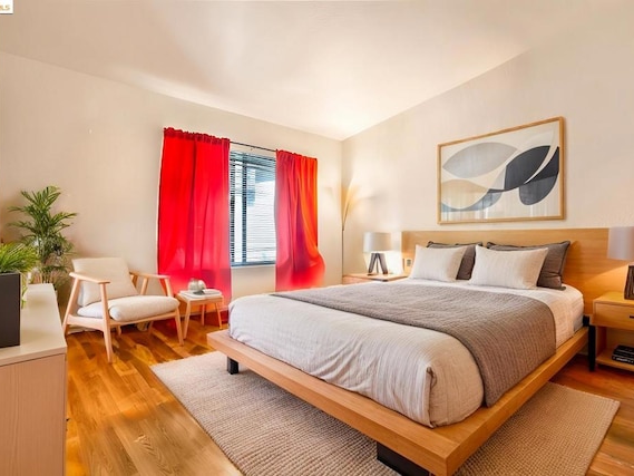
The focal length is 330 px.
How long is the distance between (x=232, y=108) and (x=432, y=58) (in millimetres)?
2315

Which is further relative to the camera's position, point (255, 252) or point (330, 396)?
point (255, 252)

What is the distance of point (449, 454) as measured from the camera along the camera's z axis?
1.14 metres

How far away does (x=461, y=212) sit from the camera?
3.71 metres

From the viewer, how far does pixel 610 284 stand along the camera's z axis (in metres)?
2.81

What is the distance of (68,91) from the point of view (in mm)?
3039

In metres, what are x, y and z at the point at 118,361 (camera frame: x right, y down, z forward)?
(-1.56, 0.97, 2.53)

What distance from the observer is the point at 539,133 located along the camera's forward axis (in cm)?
316

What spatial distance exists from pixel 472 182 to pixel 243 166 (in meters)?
2.76

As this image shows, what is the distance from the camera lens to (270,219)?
4.48 m

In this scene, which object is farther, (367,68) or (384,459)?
(367,68)

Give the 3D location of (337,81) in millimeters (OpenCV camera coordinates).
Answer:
(210, -1676, 3513)

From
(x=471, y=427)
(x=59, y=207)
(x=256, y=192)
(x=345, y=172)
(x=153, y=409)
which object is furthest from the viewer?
(x=345, y=172)

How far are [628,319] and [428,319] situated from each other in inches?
68.6

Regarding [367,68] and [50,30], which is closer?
[50,30]

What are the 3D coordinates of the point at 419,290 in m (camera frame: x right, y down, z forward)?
(0.84, 0.43, 2.73)

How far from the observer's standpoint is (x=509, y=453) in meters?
1.53

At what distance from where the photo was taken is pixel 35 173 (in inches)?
113

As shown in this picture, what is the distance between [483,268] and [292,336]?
6.62 feet

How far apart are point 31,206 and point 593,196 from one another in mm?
4810

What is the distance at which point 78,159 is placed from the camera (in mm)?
3095

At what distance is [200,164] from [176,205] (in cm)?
55

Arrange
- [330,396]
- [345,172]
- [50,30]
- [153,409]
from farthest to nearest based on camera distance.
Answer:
[345,172] → [50,30] → [153,409] → [330,396]
